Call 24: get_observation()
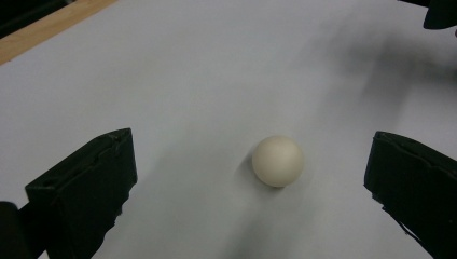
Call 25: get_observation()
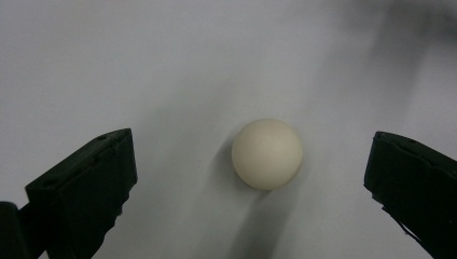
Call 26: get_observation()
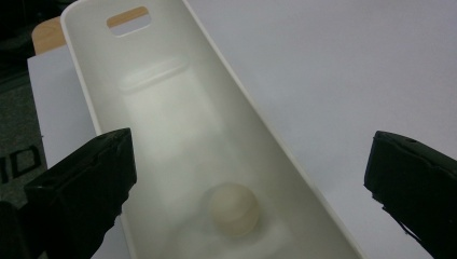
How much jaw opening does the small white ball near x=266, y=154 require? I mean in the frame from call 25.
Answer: 1.5 inches
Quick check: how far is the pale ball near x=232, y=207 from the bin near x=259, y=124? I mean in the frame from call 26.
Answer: 3.7 inches
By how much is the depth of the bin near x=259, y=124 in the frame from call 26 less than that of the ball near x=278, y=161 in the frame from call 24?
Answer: 0.9 inches
